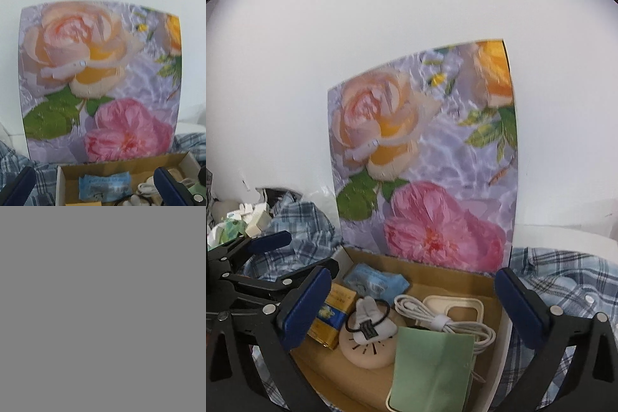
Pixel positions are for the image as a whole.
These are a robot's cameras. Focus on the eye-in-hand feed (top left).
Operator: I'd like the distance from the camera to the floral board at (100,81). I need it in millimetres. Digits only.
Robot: 228
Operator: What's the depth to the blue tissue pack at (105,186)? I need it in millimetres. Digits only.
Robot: 172
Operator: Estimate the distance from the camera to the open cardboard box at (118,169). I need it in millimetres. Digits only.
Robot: 207
